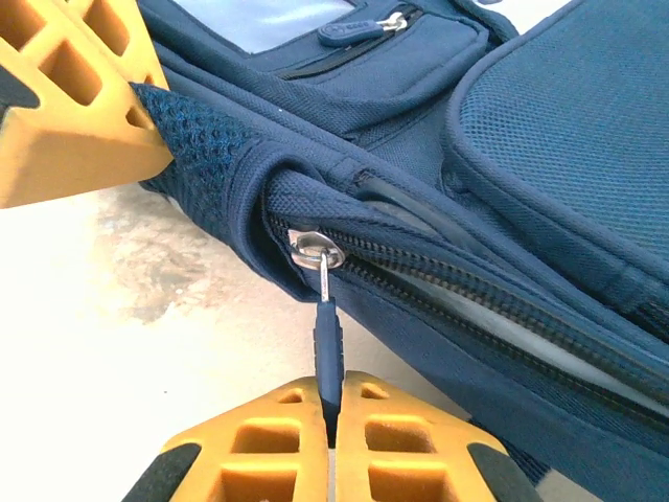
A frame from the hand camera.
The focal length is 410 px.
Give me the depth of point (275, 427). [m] 0.072 metres
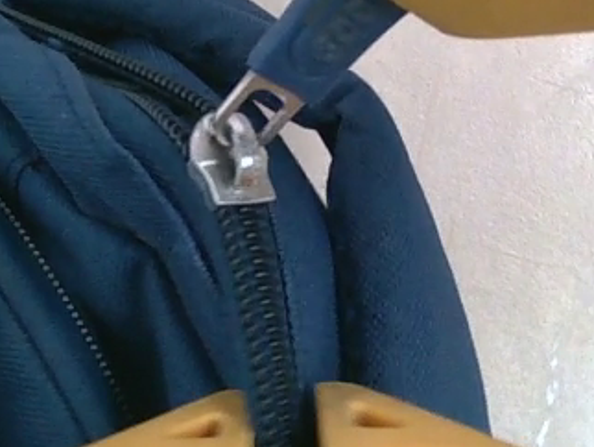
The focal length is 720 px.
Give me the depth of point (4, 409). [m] 0.116 metres
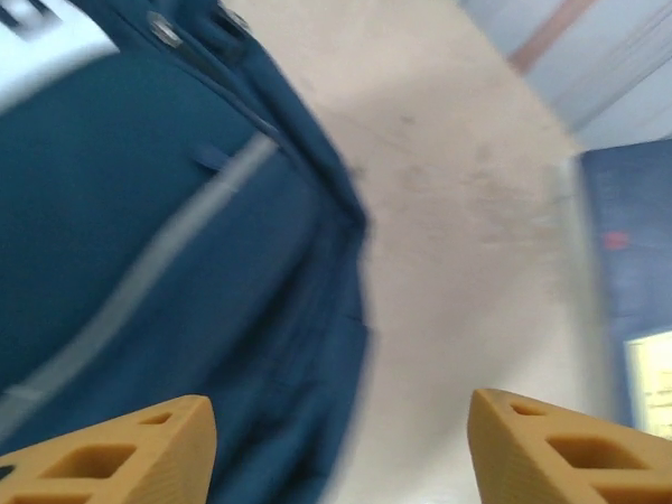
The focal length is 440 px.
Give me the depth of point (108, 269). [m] 0.194 metres
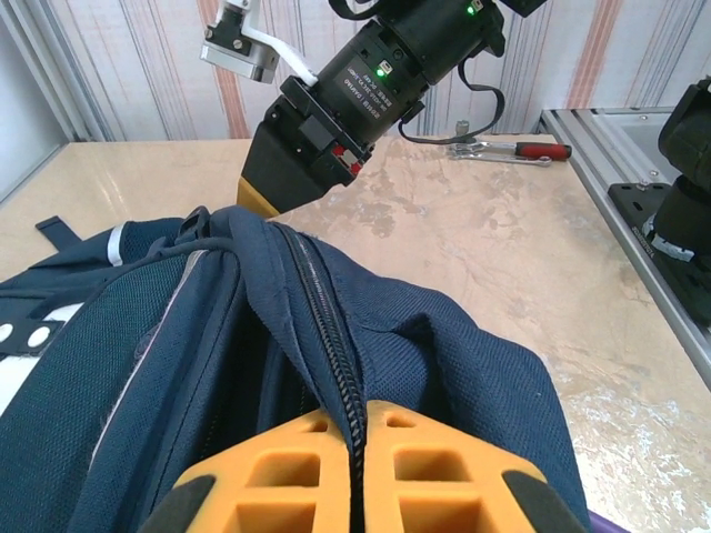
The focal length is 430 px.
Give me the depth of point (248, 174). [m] 0.282 metres
